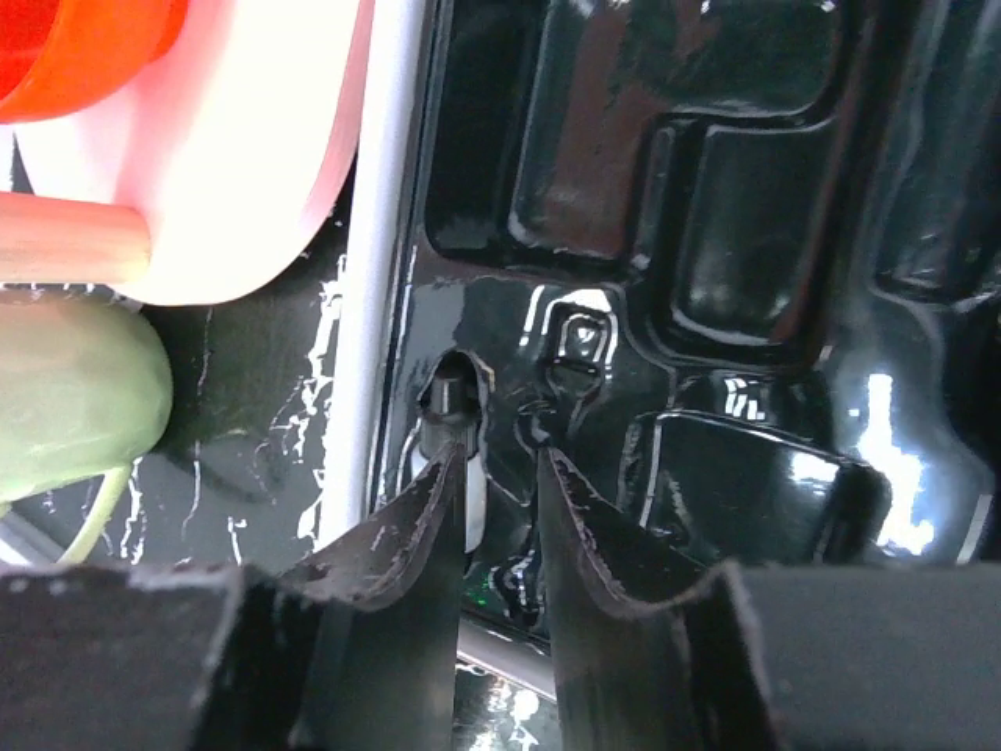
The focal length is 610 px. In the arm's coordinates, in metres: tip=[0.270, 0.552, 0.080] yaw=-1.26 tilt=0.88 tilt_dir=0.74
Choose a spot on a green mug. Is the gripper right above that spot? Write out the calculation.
Green mug: at (85, 368)
Going straight down, the gripper lands at: (517, 454)
Offset right in the image ≈ -0.197 m
Offset up in the image ≈ 0.017 m
Image right, in the arm's axes = (cos(yaw), sin(yaw)) = (cos(-1.26), sin(-1.26)) = (0.306, -0.952)
Image up, in the arm's axes = (-sin(yaw), cos(yaw)) = (0.952, 0.306)
Move = offset right · image right + offset up · image up = -0.197 · (0.306, -0.952) + 0.017 · (0.952, 0.306) = (-0.044, 0.193) m
New position = tip + move = (0.270, 0.552) + (-0.044, 0.193) = (0.226, 0.745) m
Length of the move = √((-0.044)² + 0.193²) = 0.198 m
Lined up (within 0.02 m)? 0.198 ≥ 0.02, so no
